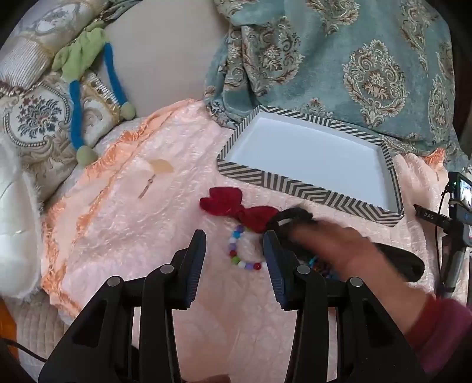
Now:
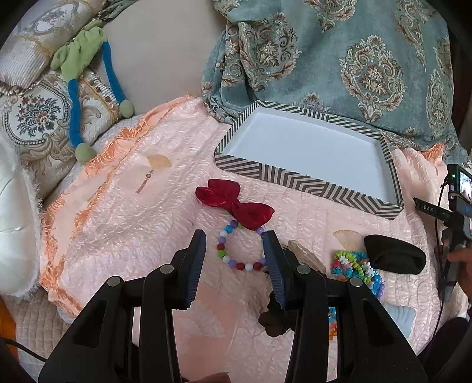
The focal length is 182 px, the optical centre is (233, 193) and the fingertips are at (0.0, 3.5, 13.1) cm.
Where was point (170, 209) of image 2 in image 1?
[173, 216]
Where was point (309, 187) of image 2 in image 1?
[311, 195]
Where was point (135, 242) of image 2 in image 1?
[138, 249]
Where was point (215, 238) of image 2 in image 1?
[218, 245]
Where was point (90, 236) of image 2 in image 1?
[92, 241]
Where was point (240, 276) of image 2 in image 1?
[243, 283]
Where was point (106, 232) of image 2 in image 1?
[108, 238]
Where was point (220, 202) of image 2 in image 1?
[224, 210]
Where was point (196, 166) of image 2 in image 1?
[198, 172]
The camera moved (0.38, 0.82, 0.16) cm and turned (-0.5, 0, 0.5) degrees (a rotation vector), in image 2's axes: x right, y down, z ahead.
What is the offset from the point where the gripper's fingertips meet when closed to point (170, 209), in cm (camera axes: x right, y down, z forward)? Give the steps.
In image 1: (173, 216)
Lens distortion: small
Without the rotation = (173, 216) rotated by (0.5, 0, -0.5) degrees = (173, 215)
Shift in y = 215 - 209 = 6 px, too small to triangulate
Depth: about 23.1 cm
Right of the camera: about -8.4 cm
Down from the camera: about 2.2 cm
From the fingertips = (right, down, depth) - fingertips = (-8.4, 2.2, 23.1) - (0.0, 3.5, 13.1) = (-8.4, -1.3, 10.0) cm
If I closed now, would that point be between the fingertips? no
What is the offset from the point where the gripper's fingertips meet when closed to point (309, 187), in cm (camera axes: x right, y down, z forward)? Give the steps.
In image 1: (311, 195)
Lens distortion: small
Without the rotation = (311, 195) rotated by (0.5, 0, -0.5) degrees = (311, 193)
Shift in y = 193 - 187 = 6 px, too small to triangulate
Depth: about 25.7 cm
Right of the camera: about 11.3 cm
Down from the camera: about -0.8 cm
From the fingertips = (right, down, depth) - fingertips = (11.3, -0.8, 25.7) - (0.0, 3.5, 13.1) = (11.3, -4.3, 12.6) cm
If I closed now, would that point be between the fingertips? no
